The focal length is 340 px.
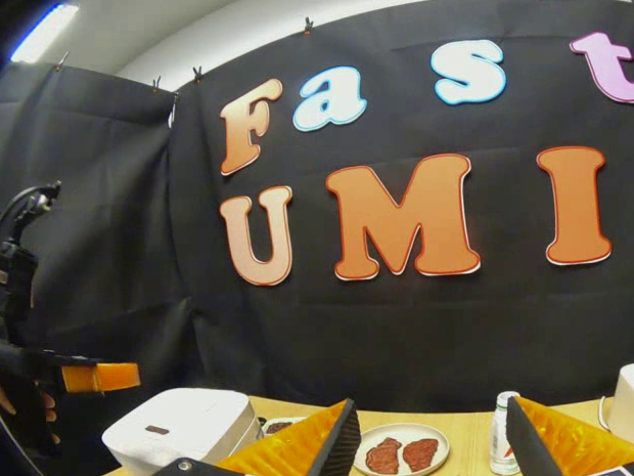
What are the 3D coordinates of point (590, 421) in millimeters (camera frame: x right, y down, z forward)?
(513, 430, 382)

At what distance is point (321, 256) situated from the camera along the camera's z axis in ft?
2.831

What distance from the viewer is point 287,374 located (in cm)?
94.7

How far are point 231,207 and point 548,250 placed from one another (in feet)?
2.919

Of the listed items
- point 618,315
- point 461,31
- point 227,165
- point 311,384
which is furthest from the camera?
point 227,165

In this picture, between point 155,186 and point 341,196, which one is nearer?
point 341,196

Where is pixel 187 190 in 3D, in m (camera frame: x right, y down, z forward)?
(-0.468, -0.186, 1.084)

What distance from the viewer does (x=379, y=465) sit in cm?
47.0

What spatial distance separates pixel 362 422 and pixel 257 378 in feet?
1.481

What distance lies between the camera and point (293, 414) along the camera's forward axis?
78.5cm

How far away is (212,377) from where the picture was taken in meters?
1.107

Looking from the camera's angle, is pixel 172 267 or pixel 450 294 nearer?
pixel 450 294

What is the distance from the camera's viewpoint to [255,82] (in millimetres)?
1001

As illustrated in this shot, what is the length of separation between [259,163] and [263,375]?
75.3 cm

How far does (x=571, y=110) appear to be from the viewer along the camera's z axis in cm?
54.3

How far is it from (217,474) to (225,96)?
4.034ft

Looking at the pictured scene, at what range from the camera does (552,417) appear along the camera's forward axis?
3.38 inches
